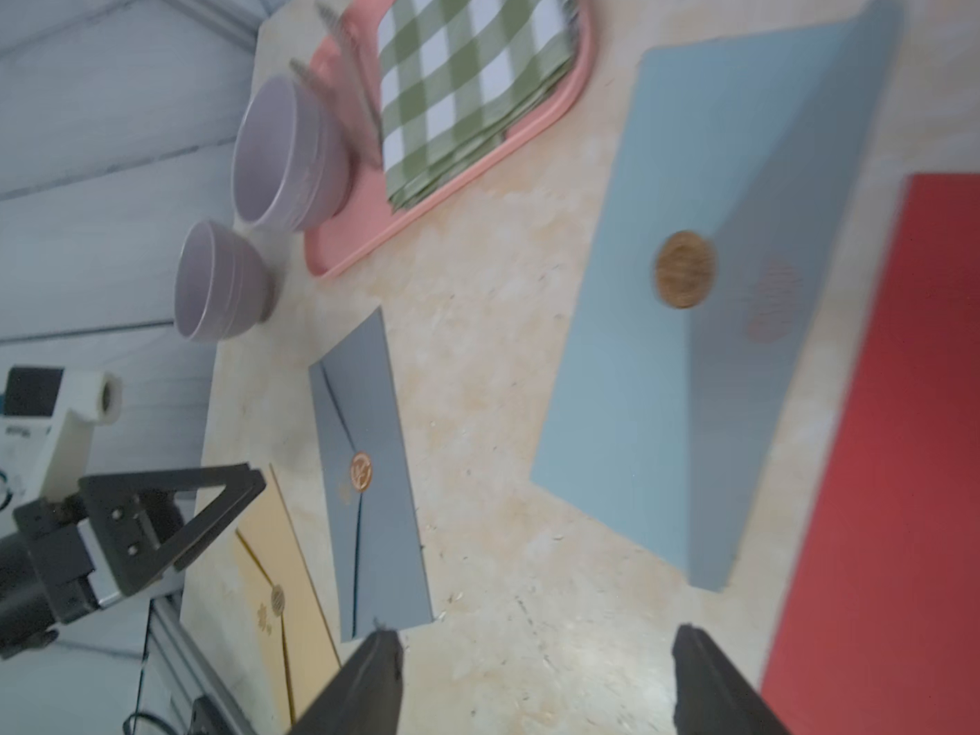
Does the envelope at (749, 119) have a width larger than 20 cm? Answer in JSON.
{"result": false}
Range to the envelope at (749, 119)? Measure in cm. A rough figure will do. Answer in JSON.
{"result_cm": 20}
